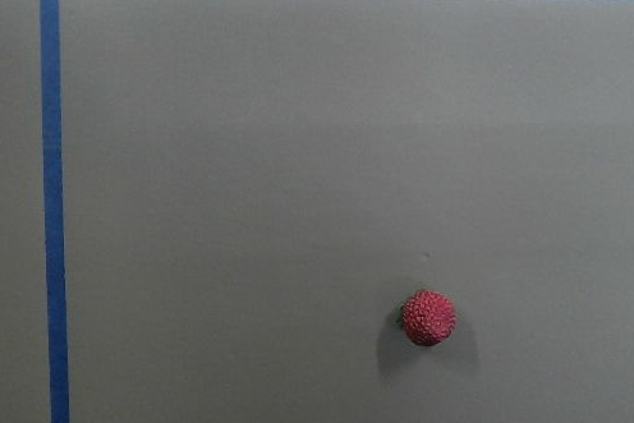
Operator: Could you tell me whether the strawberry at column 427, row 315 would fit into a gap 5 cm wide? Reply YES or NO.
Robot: YES
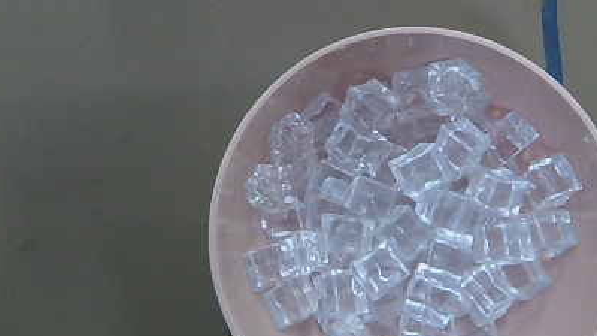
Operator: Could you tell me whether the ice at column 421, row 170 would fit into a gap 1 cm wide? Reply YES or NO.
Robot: NO
